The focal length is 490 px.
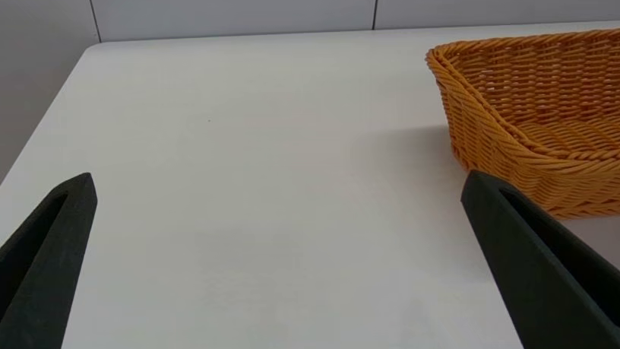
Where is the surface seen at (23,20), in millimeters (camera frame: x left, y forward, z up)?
(403, 658, 218)

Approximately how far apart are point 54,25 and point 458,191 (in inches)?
22.91

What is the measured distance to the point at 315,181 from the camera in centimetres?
45.6

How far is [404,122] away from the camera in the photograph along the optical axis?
1.781 feet

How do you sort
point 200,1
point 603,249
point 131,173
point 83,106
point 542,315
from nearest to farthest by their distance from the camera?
point 542,315, point 603,249, point 131,173, point 83,106, point 200,1

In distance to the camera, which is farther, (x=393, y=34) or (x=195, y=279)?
(x=393, y=34)

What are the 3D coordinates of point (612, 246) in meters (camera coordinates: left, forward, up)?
(-0.233, 0.407, -0.057)

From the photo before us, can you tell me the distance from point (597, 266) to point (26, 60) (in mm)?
789

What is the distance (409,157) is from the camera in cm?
49.2

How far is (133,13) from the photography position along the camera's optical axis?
671 millimetres

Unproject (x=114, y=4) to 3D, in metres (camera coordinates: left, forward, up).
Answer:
(0.270, 0.661, 0.234)

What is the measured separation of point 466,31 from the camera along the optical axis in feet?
2.425

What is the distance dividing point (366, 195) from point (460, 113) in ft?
0.337

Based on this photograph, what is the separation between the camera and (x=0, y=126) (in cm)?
75.7

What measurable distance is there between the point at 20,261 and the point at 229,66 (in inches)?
22.55

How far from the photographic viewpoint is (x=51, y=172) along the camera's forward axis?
0.446m

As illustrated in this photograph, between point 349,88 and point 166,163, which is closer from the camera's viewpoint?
point 166,163

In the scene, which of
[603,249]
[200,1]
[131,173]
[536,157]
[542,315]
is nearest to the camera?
[542,315]

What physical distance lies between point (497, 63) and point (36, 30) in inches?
23.59

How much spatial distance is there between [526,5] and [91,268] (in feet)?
2.236

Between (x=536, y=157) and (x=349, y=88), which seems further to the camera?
(x=349, y=88)

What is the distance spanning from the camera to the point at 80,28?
2.211 ft

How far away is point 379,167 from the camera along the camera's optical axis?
0.476m
